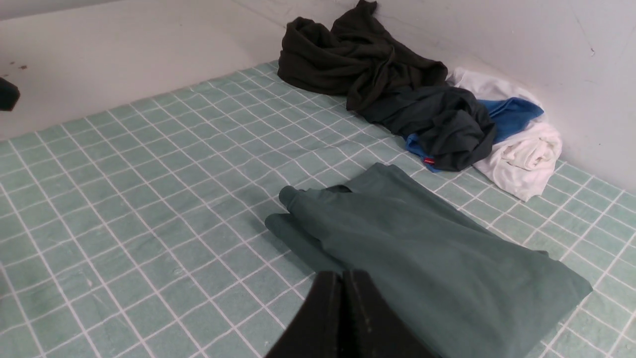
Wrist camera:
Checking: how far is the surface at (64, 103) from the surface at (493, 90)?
~77.9 cm.
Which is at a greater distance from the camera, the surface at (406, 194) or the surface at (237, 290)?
The surface at (406, 194).
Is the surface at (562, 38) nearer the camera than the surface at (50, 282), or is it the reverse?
The surface at (50, 282).
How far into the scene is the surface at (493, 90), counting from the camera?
~80.6 cm.
